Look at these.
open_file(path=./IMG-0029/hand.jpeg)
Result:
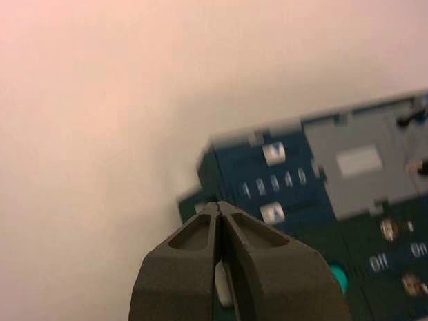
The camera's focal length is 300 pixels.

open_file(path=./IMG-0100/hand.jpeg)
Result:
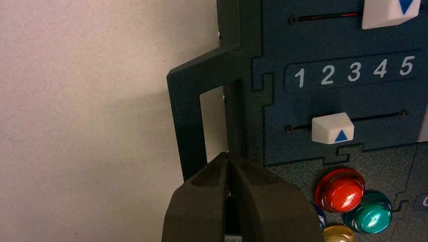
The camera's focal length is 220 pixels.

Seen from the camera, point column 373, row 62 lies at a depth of 11.4cm.
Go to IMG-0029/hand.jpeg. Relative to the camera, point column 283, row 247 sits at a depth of 9.0cm.
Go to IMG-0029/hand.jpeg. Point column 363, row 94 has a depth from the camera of 43.8cm.
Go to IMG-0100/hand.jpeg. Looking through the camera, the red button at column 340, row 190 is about 13.4cm away.
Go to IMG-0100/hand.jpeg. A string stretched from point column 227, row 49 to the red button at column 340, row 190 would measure 10.9cm.
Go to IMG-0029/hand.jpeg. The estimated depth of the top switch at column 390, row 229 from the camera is 30.7cm.
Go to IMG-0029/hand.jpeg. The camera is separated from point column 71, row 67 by 38.2cm.
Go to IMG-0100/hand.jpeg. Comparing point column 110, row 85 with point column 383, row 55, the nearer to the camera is point column 383, row 55.
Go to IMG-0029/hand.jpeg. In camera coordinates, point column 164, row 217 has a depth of 35.3cm.
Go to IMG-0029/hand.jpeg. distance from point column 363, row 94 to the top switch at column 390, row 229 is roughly 21.4cm
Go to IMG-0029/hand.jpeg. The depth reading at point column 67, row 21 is 39.8cm.
